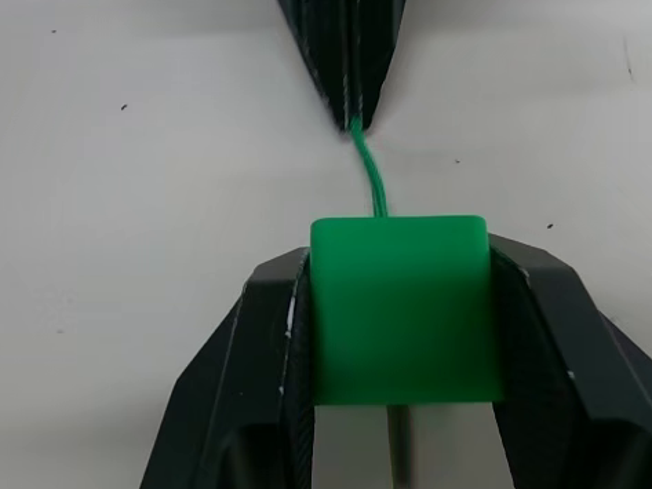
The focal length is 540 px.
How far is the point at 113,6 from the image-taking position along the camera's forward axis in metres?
0.13

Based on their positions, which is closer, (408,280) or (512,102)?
(408,280)

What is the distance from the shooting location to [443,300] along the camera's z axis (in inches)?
3.11

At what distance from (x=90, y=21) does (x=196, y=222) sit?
0.195 ft

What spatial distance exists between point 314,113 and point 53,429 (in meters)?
0.08

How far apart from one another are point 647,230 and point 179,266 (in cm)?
9.7

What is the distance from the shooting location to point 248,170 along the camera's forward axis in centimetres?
11.6

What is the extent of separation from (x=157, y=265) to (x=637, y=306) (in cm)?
9.7

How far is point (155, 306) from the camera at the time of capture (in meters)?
0.11

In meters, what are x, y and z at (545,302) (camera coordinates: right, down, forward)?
(0.028, 0.007, 0.068)

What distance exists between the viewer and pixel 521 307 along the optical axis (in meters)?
0.07

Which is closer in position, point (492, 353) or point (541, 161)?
point (492, 353)

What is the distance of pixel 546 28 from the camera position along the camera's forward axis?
12.3 cm

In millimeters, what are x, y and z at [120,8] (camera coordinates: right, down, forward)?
(-50, -57, 128)

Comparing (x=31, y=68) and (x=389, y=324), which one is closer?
(x=389, y=324)

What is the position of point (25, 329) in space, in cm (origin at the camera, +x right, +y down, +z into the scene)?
(-6.0, 1.7, 10.9)

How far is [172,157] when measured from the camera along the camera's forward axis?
0.12 metres

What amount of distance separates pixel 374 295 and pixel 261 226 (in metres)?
0.04

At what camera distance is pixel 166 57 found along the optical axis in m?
0.12

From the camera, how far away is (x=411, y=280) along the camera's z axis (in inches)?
3.16
